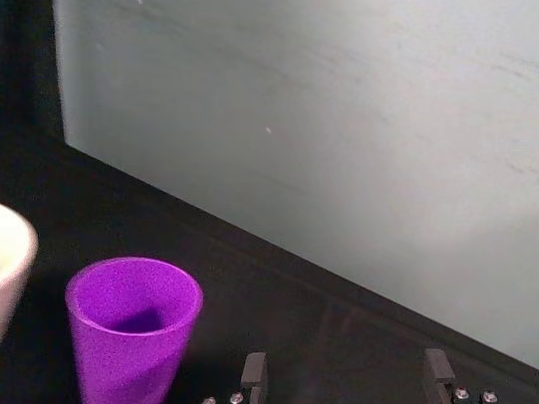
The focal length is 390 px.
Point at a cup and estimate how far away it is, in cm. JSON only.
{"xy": [134, 305], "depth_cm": 24.0}
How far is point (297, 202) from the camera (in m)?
0.769
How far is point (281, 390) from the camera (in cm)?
29.0
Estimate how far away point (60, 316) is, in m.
0.290
